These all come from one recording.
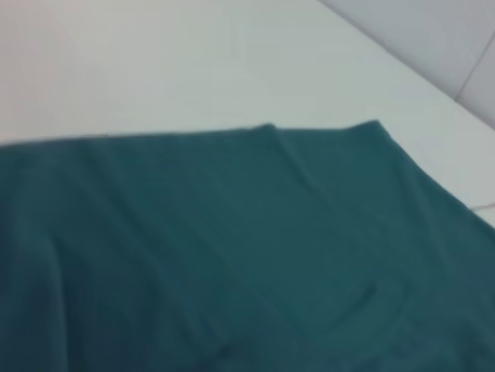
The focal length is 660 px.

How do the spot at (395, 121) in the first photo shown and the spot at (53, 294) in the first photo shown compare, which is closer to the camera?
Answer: The spot at (53, 294) in the first photo shown.
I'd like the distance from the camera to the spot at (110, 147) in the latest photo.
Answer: 507 millimetres.
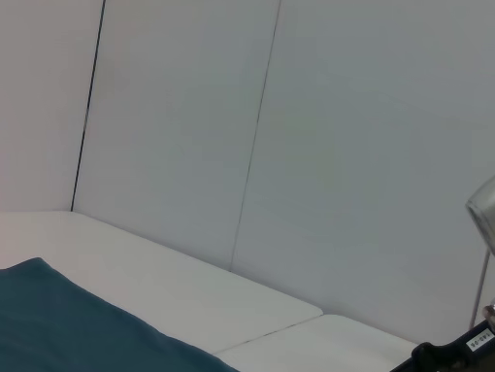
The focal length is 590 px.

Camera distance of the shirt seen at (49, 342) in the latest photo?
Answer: 570 millimetres.
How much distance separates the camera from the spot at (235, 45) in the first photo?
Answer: 780 millimetres.
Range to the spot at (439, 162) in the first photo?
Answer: 715 millimetres.
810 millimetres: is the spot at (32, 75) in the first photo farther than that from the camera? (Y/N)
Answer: N.
